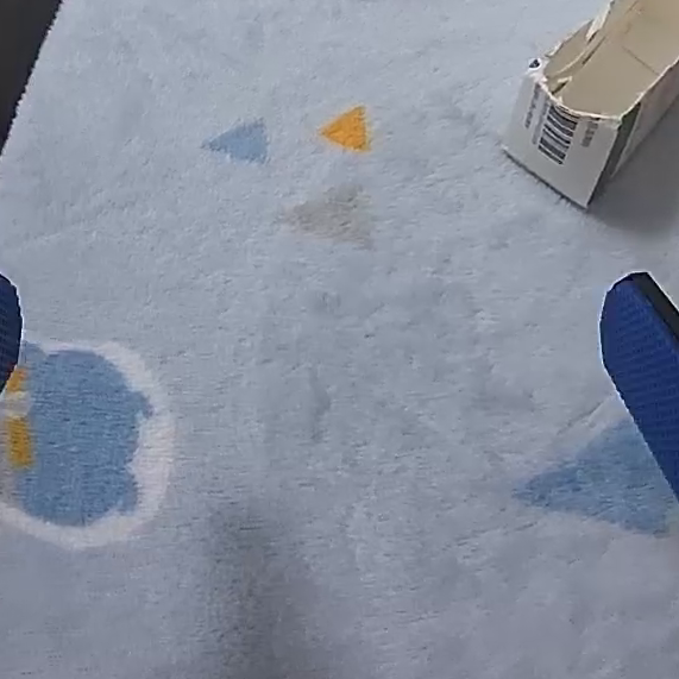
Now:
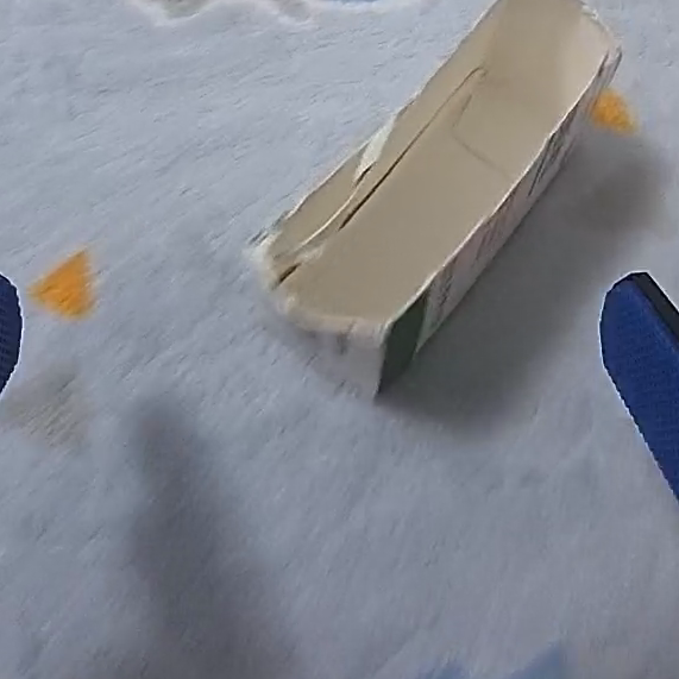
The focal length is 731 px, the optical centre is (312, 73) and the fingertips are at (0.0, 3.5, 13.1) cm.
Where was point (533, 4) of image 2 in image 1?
out of view
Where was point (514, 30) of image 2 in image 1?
out of view
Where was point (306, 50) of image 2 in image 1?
out of view
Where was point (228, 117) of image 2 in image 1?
[461, 23]
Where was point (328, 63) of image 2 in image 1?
out of view
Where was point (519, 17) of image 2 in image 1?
out of view
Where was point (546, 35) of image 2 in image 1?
out of view
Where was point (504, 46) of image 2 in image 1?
out of view
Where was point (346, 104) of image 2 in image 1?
[546, 22]
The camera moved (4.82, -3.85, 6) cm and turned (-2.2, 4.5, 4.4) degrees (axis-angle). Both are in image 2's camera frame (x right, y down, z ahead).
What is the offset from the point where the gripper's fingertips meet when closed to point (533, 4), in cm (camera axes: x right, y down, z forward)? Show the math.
Same point in image 1: out of view, so can't triangulate
Depth by eye ≈ 14.4 cm
Right of the camera ≈ 4.5 cm
Down from the camera ≈ -1.4 cm
From the fingertips = (right, down, depth) − fingertips = (4.5, -1.4, 14.4) − (0.0, 3.5, 13.1) = (4.5, -4.9, 1.3) cm
Between the fingers? no
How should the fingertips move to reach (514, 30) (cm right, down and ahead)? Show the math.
Same point in image 1: out of view, so can't triangulate
Depth by eye ≈ 14.0 cm
Right of the camera ≈ 4.0 cm
Down from the camera ≈ -0.9 cm
From the fingertips = (right, down, depth) − fingertips = (4.0, -0.9, 14.0) − (0.0, 3.5, 13.1) = (4.0, -4.4, 0.9) cm
Between the fingers? no
